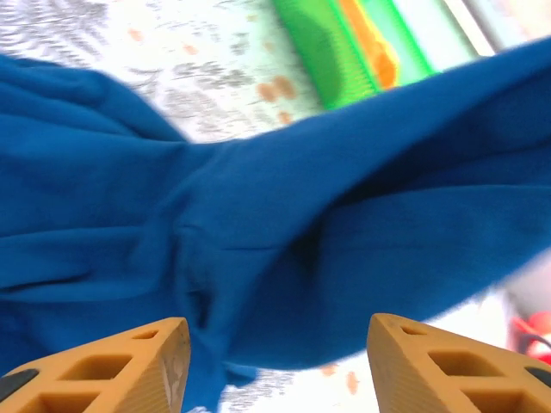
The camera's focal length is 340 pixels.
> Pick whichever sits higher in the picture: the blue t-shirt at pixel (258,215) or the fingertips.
the blue t-shirt at pixel (258,215)
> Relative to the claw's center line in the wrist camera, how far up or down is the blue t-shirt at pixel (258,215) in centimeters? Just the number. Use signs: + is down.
-1.2
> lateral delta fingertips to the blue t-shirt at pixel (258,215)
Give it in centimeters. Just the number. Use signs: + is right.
-0.8
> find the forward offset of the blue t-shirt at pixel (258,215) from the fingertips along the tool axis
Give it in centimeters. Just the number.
4.8
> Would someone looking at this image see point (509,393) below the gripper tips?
yes
